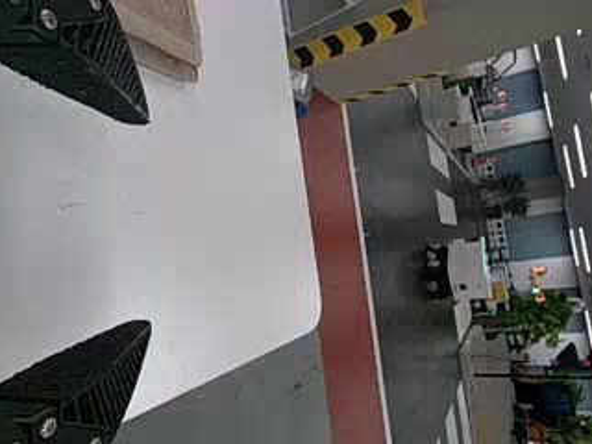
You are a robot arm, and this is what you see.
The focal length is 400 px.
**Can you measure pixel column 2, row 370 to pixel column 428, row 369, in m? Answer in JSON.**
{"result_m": 4.626}

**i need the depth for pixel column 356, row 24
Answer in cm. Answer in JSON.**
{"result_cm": 212.4}

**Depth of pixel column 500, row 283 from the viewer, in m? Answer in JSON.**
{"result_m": 7.806}

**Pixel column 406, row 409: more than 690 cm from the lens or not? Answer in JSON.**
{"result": false}

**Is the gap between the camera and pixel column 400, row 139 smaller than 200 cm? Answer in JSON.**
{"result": false}

